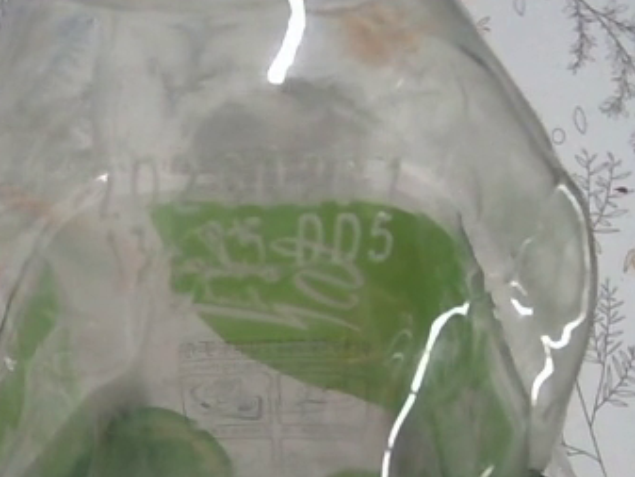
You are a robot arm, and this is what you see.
- the spot at pixel (600, 68) observed depth: 12.9 inches
- distance from the spot at pixel (204, 4) to the spot at pixel (259, 108): 2.3 inches
- lens-to-spot at pixel (259, 108) distance: 13.0 inches
- the spot at pixel (475, 40) observed depth: 13.1 inches
- lens-to-spot at pixel (605, 387) distance: 12.2 inches
